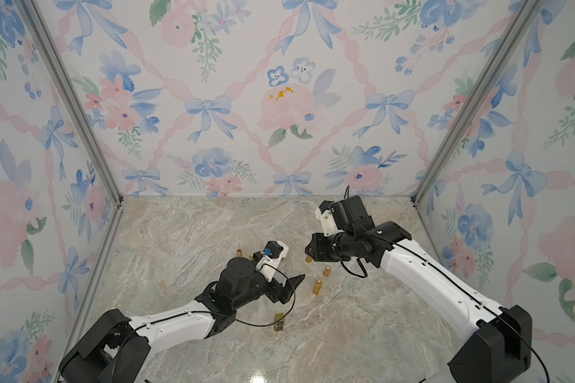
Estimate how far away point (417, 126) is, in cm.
103.0
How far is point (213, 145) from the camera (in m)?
1.084
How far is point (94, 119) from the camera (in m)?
1.009
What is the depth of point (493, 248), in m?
0.898
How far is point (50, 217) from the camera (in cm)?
85.8
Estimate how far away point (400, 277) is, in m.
0.556
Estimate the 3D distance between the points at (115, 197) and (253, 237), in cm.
57.7
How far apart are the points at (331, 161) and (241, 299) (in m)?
0.684
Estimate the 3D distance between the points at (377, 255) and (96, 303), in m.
0.823
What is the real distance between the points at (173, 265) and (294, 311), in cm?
41.9
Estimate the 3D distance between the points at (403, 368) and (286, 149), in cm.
75.5
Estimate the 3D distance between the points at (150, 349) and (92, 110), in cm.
83.5
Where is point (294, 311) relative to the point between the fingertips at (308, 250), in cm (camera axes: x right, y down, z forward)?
-2.3, 18.8, 9.9
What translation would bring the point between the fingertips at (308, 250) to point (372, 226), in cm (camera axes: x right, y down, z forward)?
9.3, -6.4, -19.6
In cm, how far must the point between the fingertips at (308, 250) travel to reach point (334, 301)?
22.9
